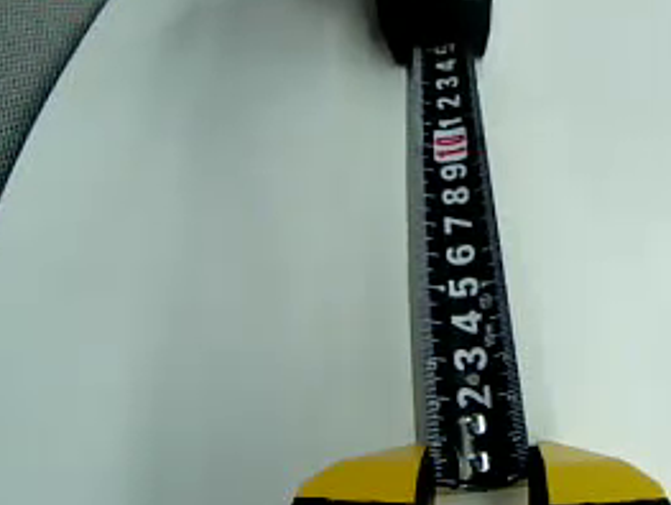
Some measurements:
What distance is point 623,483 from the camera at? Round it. around 8 cm
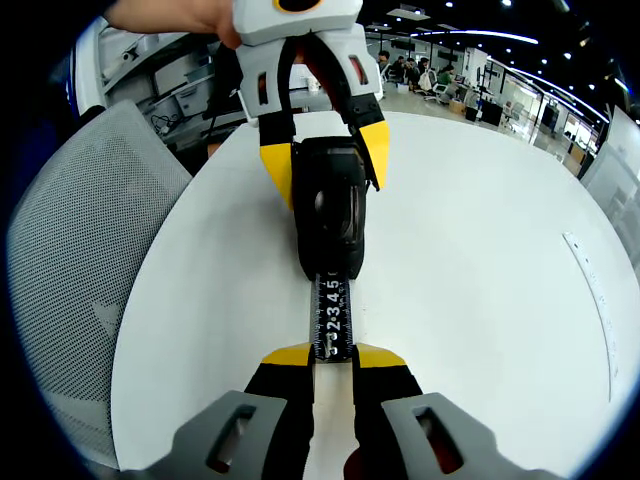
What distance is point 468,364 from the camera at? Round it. around 11 cm
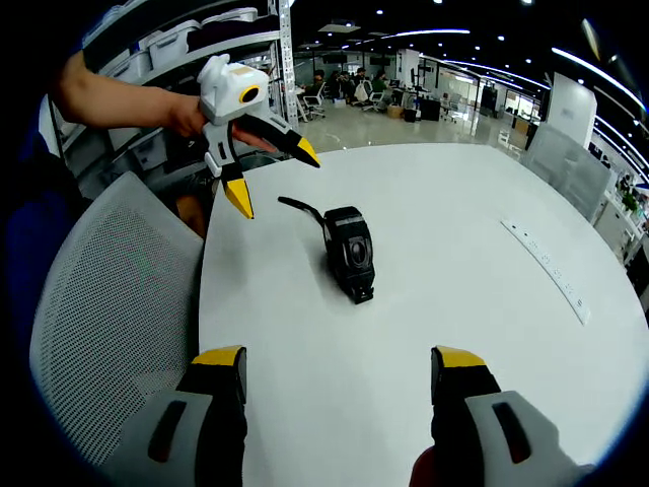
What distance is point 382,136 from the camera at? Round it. around 311 cm
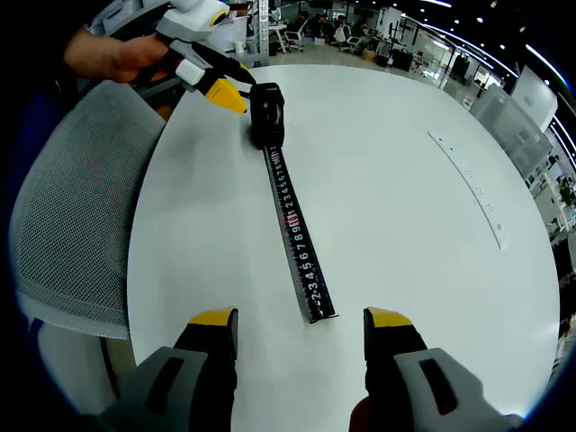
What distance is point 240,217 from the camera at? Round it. around 21 cm
